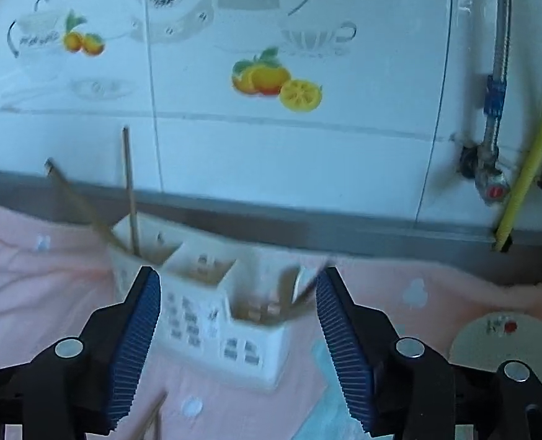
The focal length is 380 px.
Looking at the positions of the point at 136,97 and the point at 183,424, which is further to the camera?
the point at 136,97

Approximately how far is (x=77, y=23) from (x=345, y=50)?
32.0 cm

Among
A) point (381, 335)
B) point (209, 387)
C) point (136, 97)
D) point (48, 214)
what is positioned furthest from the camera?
point (48, 214)

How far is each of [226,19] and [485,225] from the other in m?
0.40

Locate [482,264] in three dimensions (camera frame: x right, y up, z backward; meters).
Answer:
(0.272, -0.062, -0.436)

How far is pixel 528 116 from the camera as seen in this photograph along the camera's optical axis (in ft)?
1.16

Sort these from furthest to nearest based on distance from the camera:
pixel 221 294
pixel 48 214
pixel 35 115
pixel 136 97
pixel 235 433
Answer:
1. pixel 48 214
2. pixel 35 115
3. pixel 136 97
4. pixel 235 433
5. pixel 221 294

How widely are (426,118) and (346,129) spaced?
0.09 m

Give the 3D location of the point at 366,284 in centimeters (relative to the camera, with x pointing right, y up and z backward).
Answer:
(12.0, -8.1, -46.4)

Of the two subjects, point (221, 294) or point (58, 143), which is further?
point (58, 143)

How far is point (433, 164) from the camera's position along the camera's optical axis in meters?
0.41

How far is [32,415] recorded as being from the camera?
55 millimetres

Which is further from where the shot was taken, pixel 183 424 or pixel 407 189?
pixel 407 189

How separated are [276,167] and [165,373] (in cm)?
26.9

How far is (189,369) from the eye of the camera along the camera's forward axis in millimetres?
397

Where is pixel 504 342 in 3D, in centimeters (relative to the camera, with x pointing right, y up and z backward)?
(29.8, -16.1, -40.2)

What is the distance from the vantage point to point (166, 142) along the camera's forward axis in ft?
1.48

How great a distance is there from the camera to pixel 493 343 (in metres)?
0.40

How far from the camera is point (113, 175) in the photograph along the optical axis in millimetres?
493

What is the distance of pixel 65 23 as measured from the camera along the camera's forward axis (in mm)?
377

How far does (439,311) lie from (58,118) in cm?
57.3

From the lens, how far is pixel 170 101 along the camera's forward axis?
16.55 inches

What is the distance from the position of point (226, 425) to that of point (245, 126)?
1.067 feet
